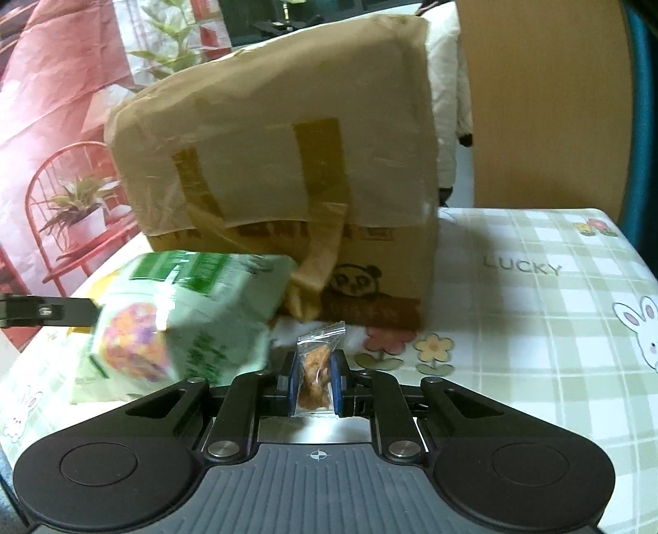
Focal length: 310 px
Let me know the depth of the spot at pixel (x=412, y=266).

It's roughly 20.7 cm from the lens.

Let me know the depth of the spot at pixel (x=217, y=39).

It's roughly 81.6 cm from the lens.

Let me know the depth of the spot at pixel (x=428, y=146).

It's roughly 17.0 cm from the lens.

